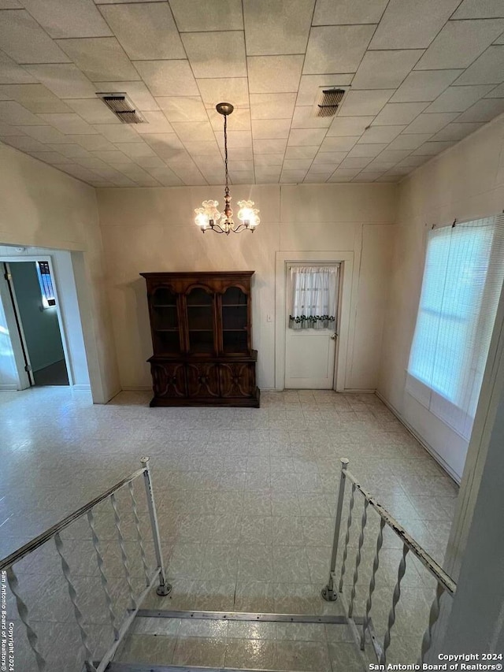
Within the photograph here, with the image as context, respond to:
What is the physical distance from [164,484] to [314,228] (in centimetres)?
362

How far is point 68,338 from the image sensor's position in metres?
4.17

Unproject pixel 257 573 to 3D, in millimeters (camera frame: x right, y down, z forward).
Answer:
(38, 1536, 1670)

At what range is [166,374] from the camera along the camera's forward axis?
377 cm

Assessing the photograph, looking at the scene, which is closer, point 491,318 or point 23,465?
point 491,318

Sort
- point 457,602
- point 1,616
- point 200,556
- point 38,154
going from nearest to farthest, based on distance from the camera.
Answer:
point 457,602, point 1,616, point 200,556, point 38,154

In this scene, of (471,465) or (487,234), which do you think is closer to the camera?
(471,465)

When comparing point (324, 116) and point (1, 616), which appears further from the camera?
point (324, 116)

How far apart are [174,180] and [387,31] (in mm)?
2712

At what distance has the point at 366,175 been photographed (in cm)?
327

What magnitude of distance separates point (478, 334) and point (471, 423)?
75 centimetres

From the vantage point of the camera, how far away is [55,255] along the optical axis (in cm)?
392

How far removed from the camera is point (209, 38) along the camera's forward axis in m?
1.35

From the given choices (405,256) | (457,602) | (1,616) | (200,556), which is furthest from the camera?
(405,256)

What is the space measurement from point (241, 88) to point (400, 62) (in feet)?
3.16

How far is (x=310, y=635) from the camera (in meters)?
1.37

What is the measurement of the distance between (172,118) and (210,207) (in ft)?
2.30

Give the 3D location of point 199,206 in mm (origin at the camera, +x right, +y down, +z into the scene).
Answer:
(-746, -1850, 3670)

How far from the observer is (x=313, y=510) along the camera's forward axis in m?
2.11

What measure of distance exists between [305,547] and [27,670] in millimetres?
1603

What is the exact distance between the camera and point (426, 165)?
2881 mm

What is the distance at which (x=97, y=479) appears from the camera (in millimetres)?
2469

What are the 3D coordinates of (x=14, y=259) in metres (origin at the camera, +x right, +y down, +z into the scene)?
(-3.65, -1.18, 3.97)
